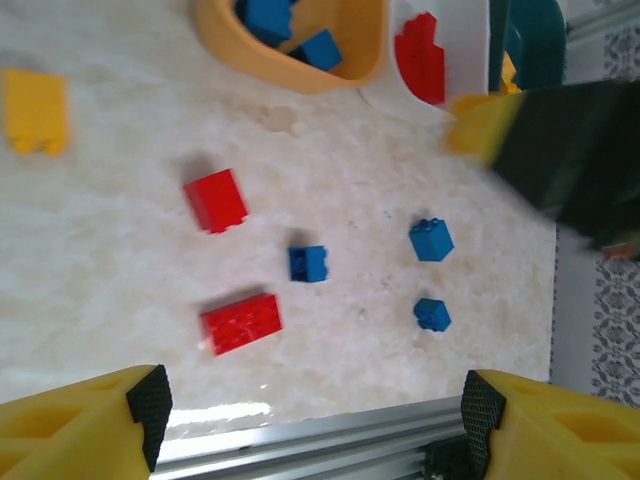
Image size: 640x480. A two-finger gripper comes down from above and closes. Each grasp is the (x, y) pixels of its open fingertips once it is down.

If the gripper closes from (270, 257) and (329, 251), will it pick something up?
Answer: Yes

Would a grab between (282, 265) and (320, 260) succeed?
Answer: Yes

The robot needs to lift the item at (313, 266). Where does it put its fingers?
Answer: [[300, 240], [303, 286]]

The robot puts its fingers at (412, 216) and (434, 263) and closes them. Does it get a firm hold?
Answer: Yes

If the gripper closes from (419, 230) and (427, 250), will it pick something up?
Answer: No

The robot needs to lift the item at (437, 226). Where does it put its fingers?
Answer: [[406, 260], [439, 216]]

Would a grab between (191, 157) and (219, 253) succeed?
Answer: Yes

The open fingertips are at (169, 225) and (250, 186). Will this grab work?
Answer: Yes

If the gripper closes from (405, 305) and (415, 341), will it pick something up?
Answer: No

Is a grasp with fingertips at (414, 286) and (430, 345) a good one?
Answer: Yes

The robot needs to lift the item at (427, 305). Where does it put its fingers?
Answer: [[419, 286], [432, 339]]

